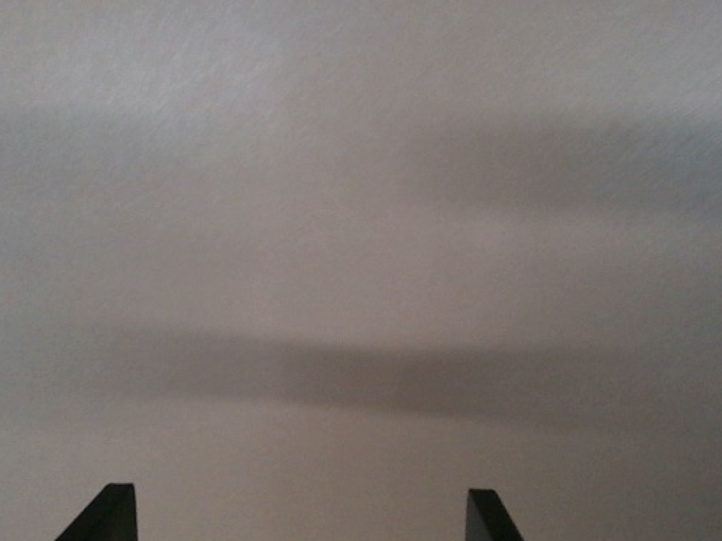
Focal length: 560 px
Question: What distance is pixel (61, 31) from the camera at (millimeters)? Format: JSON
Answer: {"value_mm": 219}

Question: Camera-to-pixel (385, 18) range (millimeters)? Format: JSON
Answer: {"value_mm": 209}

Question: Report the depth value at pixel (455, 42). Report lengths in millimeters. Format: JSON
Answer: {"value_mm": 210}

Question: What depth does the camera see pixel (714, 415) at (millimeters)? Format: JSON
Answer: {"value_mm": 237}

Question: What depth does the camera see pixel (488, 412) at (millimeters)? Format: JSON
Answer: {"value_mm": 245}

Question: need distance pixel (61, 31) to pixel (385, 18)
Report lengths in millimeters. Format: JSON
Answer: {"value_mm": 127}

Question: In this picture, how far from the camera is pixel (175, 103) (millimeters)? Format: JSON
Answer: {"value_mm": 223}

